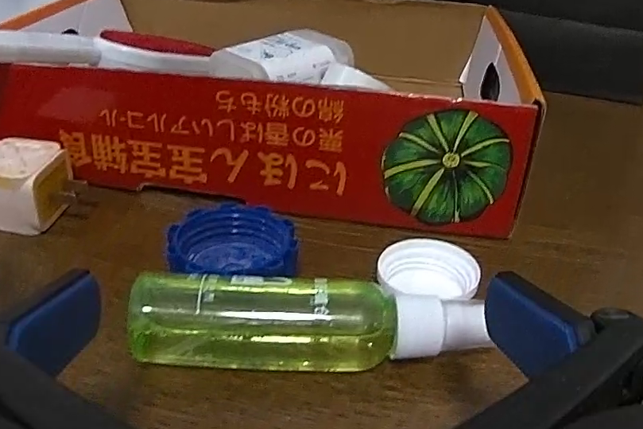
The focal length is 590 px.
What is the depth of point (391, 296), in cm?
19.3
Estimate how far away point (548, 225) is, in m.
0.28
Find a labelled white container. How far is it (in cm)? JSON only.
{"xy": [300, 55], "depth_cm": 39.3}
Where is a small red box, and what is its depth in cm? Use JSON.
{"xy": [423, 156], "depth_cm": 26.1}
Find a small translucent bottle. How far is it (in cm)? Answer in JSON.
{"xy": [184, 321], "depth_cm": 18.0}
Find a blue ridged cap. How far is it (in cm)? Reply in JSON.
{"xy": [229, 238], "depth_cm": 24.9}
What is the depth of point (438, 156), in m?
0.26
